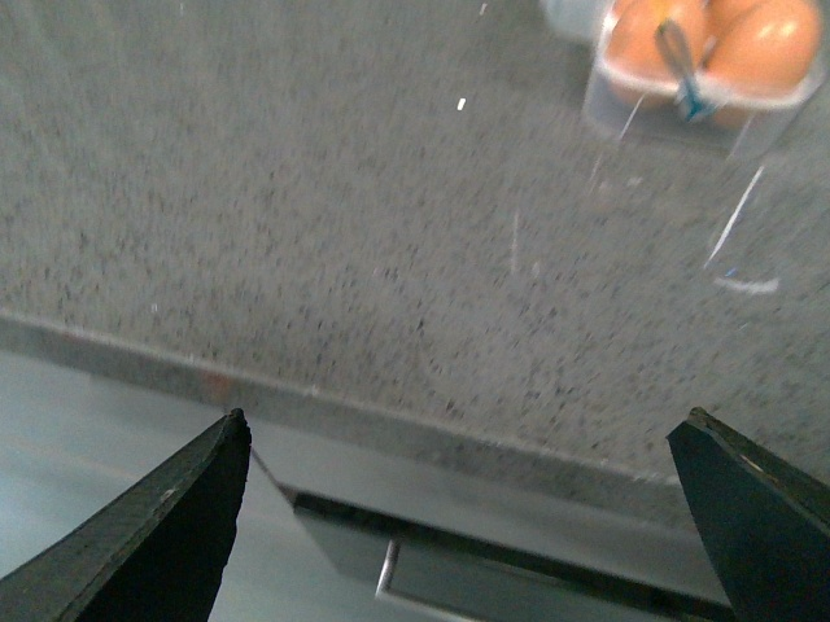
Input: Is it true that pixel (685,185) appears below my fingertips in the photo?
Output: no
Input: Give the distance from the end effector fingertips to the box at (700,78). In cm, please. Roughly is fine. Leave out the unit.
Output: 22
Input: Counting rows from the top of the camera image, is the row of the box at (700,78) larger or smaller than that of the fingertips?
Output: smaller
